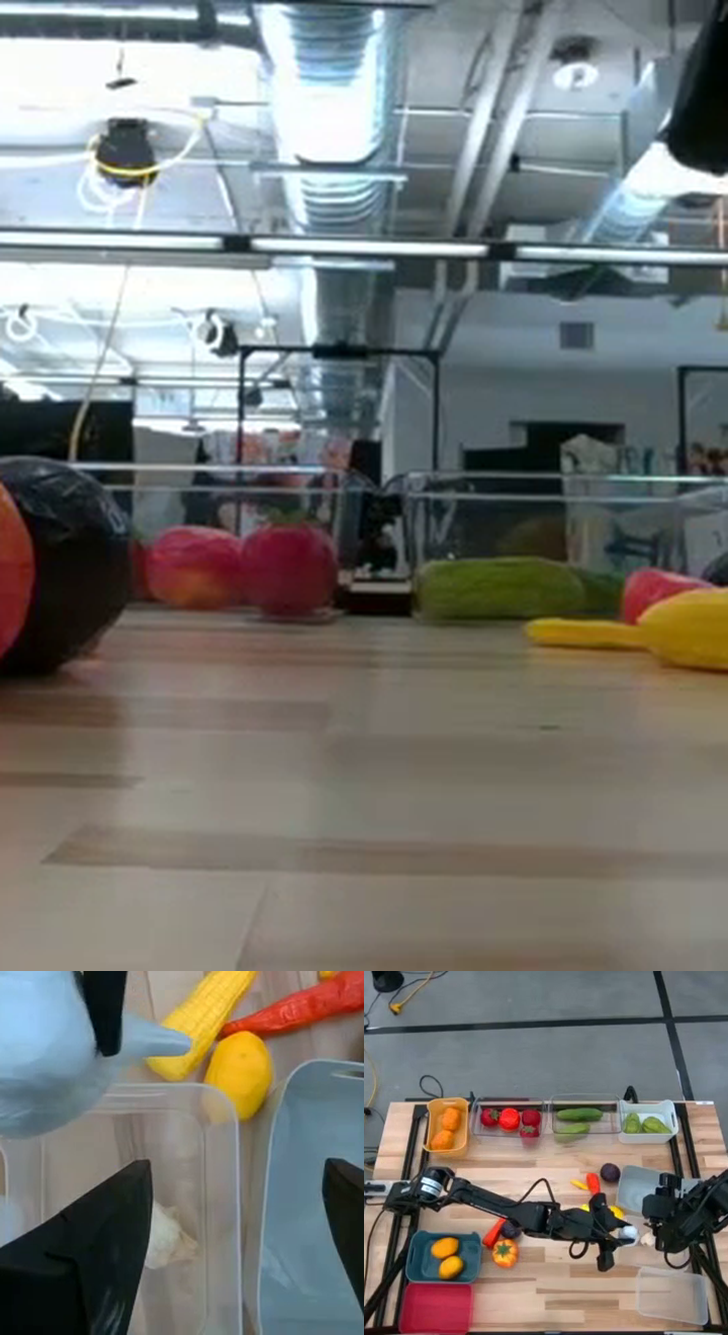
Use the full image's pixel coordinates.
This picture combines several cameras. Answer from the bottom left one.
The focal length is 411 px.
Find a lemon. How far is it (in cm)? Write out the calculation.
Location: (239, 1075)
Edge pixels: (218, 1044), (266, 1095)
Size in the image = √((266 - 218)² + (1095 - 1044)²) = 70 px
Actual size ≈ 4.9 cm
Distance = focal length · actual size / size in the image = 411 · 4.9 / 70 = 28.8 cm
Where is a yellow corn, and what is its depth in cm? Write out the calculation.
Location: (204, 1008)
Edge pixels: (187, 999), (225, 1023)
Size in the image = √((225 - 187)² + (1023 - 999)²) = 45 px
Actual size ≈ 3.2 cm
Distance = focal length · actual size / size in the image = 411 · 3.2 / 45 = 29.2 cm
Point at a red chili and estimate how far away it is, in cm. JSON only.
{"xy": [312, 998], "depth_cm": 30.8}
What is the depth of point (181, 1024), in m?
0.285
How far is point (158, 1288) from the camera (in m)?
0.304
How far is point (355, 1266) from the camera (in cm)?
8.8
